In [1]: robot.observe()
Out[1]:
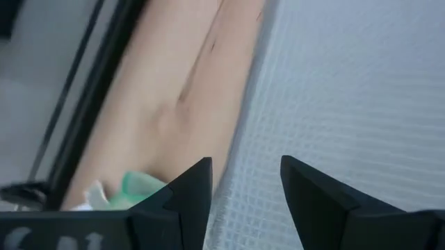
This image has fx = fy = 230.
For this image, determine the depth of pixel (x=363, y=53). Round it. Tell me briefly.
The depth is 17 centimetres.
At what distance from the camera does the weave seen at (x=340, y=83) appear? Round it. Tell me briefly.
Looks like 18 centimetres.
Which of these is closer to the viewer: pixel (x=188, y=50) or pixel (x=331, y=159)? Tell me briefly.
Pixel (x=331, y=159) is closest.
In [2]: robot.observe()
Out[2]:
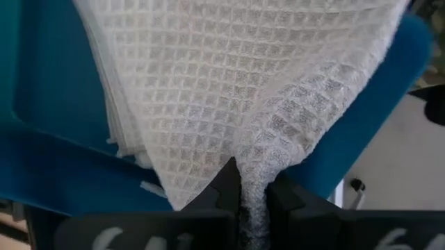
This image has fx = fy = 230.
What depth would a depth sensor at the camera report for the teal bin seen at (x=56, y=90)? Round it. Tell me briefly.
Looks like 19 centimetres.
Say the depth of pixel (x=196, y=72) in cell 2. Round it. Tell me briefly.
I'd estimate 13 centimetres.
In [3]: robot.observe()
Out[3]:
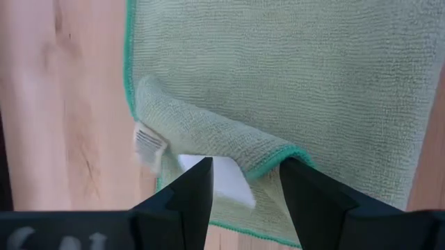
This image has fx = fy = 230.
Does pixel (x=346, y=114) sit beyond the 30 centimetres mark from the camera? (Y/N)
N
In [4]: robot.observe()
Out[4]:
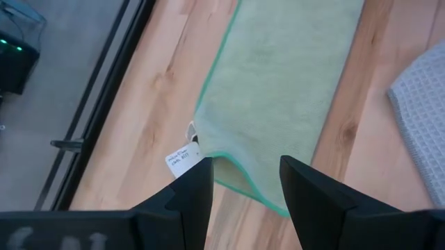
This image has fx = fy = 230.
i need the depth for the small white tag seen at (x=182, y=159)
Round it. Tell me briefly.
About 31 centimetres from the camera.
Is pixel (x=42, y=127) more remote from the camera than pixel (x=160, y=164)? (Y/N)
Y
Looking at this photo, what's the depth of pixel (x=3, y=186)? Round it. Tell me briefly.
That's 191 centimetres.
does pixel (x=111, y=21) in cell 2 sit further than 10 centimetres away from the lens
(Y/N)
Y
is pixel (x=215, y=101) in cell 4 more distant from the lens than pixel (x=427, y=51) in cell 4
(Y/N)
Y
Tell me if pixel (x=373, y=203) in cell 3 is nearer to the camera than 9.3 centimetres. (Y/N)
Y
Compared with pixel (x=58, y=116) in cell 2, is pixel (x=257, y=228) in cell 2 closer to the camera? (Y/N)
Y
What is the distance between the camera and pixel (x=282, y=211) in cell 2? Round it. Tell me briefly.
Approximately 6 centimetres.
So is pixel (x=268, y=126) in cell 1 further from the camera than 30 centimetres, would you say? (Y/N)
N
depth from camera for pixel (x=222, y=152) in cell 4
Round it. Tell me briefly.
30 centimetres or so.
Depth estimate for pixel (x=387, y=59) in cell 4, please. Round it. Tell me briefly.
Maybe 27 centimetres.
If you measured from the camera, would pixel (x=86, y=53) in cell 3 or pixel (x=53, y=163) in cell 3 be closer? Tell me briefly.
Pixel (x=86, y=53) in cell 3 is the nearer one.
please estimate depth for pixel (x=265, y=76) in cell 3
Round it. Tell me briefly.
About 14 centimetres.
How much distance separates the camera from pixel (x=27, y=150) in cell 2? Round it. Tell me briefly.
Pixel (x=27, y=150) in cell 2 sits about 18 centimetres away.
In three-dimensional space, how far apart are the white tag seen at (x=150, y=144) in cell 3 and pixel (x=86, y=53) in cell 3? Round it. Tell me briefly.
I get 10 centimetres.
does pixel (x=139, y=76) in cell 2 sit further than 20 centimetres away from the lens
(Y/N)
N
